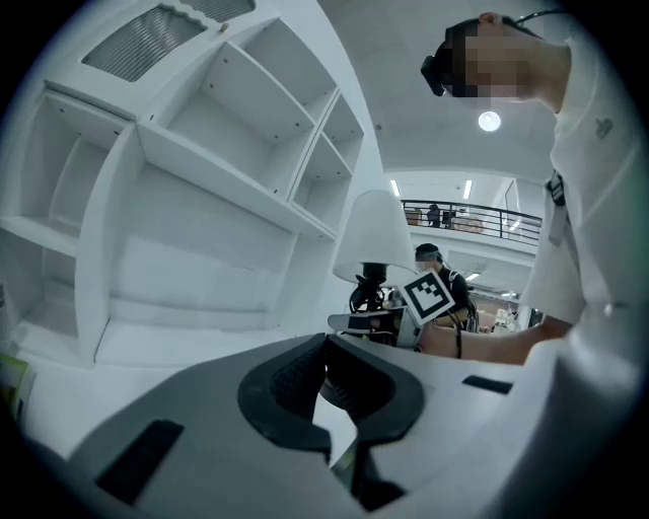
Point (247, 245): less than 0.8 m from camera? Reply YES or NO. YES
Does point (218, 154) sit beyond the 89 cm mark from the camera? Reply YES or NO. NO
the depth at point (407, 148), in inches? The depth of point (407, 148) is 158.2 in.
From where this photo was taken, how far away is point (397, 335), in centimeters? The camera is separated from point (397, 335) by 20.0 cm.
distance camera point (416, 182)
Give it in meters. The range from the camera to point (416, 182) is 4.645 m.
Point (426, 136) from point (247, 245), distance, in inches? The real-world distance between point (426, 136) and point (247, 245) is approximately 232.3 in.
